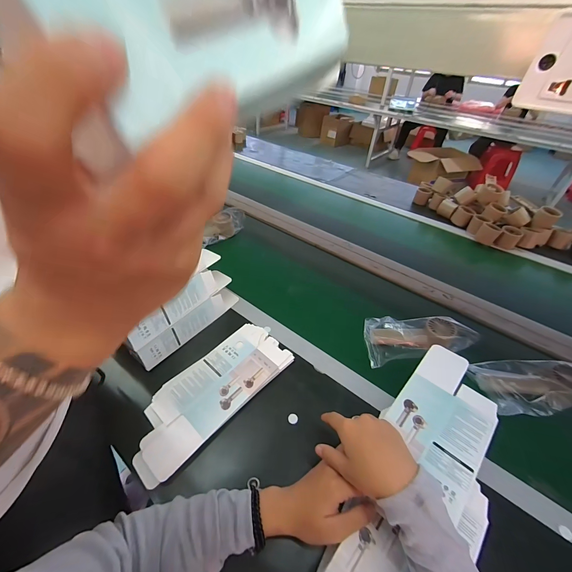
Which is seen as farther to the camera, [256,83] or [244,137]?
[244,137]

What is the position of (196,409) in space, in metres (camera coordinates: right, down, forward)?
(-0.144, 0.199, 0.437)

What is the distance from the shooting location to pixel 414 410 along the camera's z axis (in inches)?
15.31

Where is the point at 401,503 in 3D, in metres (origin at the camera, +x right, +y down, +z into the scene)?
(0.104, 0.196, 0.244)

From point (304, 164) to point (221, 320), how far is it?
122.9 centimetres

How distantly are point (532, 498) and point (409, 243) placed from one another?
989mm

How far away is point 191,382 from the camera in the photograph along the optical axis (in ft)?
1.530

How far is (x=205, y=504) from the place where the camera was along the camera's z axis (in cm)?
32.5

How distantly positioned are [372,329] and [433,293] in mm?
242

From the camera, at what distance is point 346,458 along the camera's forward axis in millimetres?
300

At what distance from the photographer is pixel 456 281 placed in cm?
102.5

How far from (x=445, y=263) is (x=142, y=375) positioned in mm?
1078

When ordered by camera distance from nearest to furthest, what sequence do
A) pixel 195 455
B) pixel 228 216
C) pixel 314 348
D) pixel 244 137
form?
1. pixel 195 455
2. pixel 314 348
3. pixel 228 216
4. pixel 244 137

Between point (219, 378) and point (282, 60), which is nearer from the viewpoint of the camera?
point (282, 60)

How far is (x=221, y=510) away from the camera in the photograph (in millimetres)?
320

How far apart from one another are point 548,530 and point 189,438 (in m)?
0.493

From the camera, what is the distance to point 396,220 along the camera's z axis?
4.106 ft

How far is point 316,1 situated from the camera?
5.86 inches

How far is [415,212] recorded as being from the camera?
1151 millimetres

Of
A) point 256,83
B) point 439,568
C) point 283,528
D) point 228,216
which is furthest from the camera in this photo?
point 228,216

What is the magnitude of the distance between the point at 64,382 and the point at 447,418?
0.436m

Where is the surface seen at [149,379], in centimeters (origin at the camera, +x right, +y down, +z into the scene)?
(-24.2, 16.6, 48.2)

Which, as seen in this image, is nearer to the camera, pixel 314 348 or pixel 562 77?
pixel 562 77
